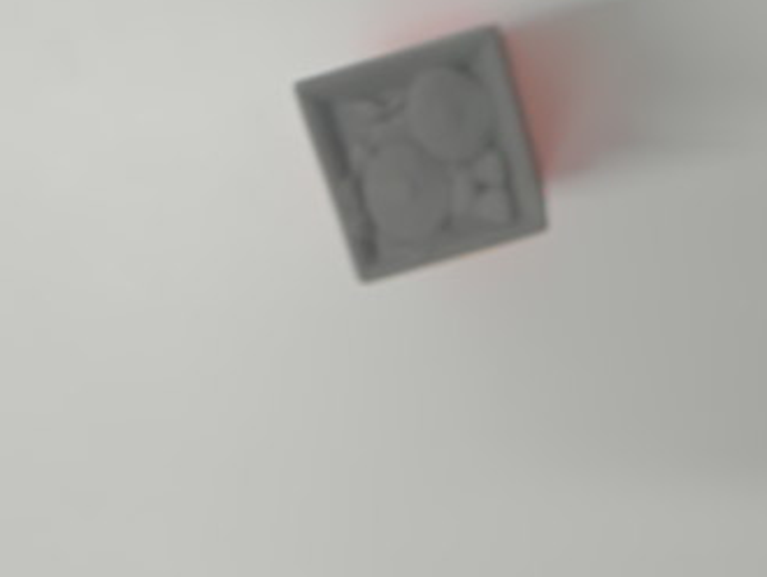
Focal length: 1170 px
The grey cube seen at (424, 150): how wide? Reply in plain English.
Answer:
Something like 5.5 centimeters.
Compute the depth of the white table seen at (498, 515) in camera coordinates. Reply in plain English.
Answer:
45.3 centimeters.
